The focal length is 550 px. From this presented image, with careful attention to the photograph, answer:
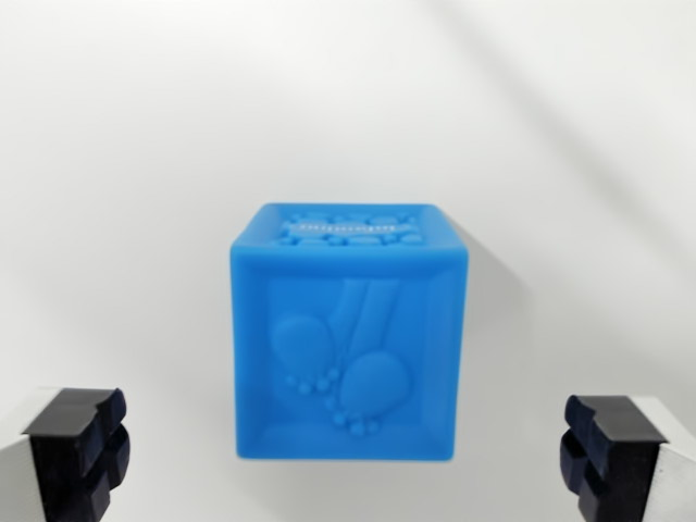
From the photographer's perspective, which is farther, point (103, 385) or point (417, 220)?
point (103, 385)

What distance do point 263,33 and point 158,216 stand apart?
0.063 meters

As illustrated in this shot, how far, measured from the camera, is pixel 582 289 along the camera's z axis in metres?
0.176

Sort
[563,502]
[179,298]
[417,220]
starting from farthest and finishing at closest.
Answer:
[563,502] > [179,298] > [417,220]

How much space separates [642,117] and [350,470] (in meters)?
0.147

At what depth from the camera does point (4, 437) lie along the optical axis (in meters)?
0.086

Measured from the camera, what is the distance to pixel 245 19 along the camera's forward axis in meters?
0.154

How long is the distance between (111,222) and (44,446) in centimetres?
9.6

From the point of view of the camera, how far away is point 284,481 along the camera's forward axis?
0.195 metres

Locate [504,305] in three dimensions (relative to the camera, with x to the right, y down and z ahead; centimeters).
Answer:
(4.7, 1.4, 17.7)

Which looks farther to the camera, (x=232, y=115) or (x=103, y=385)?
(x=103, y=385)

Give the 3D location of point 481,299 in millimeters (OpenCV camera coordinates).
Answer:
(40, 12, 177)

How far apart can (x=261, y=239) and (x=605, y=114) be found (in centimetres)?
10.7

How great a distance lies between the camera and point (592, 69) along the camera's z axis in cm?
15.8

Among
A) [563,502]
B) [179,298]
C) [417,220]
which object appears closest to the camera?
[417,220]

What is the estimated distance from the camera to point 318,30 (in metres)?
0.155

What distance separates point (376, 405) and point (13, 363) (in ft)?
0.424

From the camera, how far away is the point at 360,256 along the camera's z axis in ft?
0.397

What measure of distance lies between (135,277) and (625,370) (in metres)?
0.162

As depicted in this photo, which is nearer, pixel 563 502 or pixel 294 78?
pixel 294 78

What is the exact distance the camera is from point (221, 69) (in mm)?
158

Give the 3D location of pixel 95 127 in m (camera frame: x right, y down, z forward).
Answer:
(-0.076, -0.039, 0.162)

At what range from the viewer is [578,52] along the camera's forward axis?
0.157m
